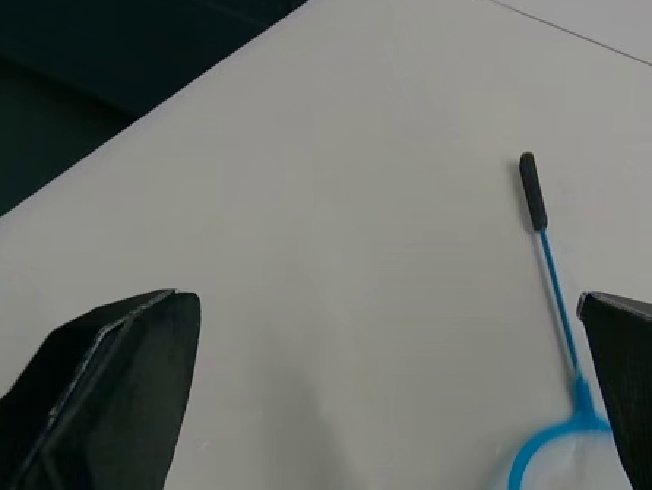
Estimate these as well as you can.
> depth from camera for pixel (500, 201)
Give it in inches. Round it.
~9 inches
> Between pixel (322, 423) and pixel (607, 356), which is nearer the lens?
Pixel (607, 356)
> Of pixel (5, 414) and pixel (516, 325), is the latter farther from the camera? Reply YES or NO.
YES
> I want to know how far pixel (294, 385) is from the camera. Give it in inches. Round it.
~7 inches
